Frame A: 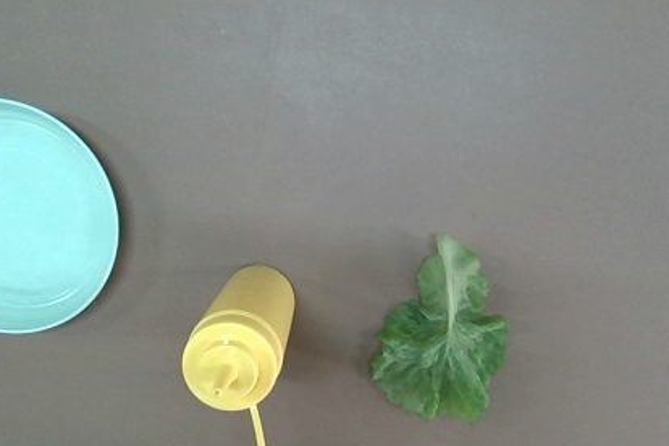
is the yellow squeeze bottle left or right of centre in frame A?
left

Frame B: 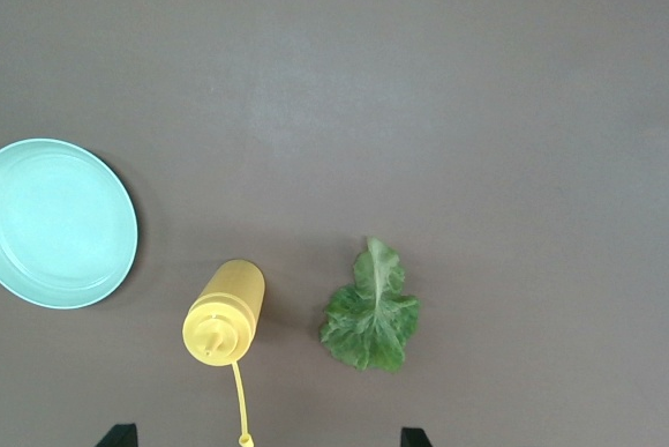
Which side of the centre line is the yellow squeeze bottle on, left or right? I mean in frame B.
left

